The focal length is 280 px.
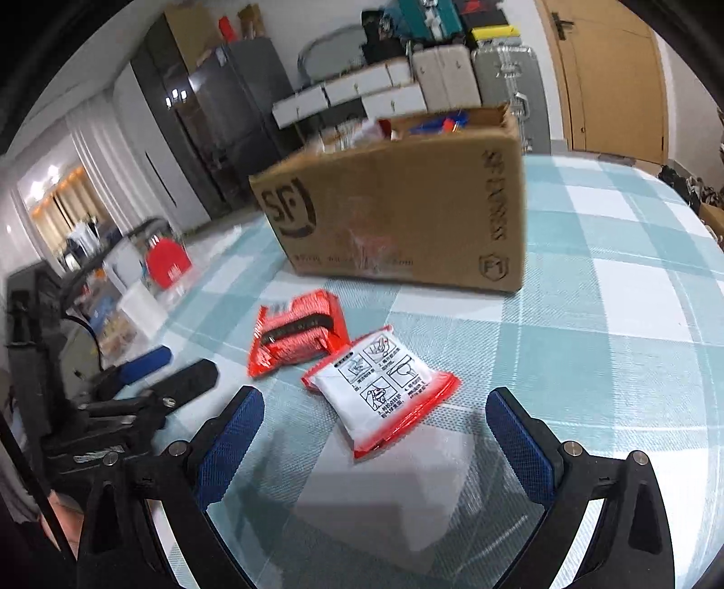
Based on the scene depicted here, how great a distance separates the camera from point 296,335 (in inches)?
7.63

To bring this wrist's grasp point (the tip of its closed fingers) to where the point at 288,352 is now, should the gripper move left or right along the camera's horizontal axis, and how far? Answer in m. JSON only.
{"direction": "left", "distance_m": 0.064}

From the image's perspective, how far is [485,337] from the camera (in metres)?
0.176

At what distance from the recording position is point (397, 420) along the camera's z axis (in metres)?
0.139

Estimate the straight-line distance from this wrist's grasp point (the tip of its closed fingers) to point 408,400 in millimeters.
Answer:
26

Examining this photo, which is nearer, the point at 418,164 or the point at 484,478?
the point at 484,478

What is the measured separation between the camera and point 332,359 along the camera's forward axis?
17.2 centimetres

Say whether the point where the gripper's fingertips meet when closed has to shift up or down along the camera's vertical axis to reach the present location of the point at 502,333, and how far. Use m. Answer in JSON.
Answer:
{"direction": "up", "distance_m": 0.023}

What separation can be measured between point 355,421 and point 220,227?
3203 mm

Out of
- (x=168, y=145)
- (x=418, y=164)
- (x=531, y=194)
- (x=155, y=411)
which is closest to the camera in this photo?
(x=155, y=411)

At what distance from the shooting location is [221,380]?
0.754ft

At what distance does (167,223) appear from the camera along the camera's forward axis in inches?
63.04

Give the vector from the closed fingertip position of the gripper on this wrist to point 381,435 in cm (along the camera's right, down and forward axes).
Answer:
(0.3, 2.7, 0.7)

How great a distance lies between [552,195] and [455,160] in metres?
0.225

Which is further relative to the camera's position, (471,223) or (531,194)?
(531,194)

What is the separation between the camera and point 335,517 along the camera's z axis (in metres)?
0.125

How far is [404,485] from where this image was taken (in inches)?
5.05

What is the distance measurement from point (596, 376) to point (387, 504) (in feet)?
0.471

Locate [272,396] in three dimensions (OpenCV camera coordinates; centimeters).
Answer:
(-7.9, 6.5, 20.0)

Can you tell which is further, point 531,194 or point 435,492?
point 531,194

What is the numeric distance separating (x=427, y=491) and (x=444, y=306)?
0.431ft

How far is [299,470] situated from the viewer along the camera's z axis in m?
0.151

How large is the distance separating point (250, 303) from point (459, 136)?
273mm

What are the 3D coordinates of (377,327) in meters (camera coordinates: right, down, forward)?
(0.002, 0.011, 0.213)

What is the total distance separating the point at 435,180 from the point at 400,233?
0.051 meters

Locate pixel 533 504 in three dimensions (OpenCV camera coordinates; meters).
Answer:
(0.079, 0.095, 0.097)

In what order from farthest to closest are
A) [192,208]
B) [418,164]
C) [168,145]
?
[192,208], [168,145], [418,164]
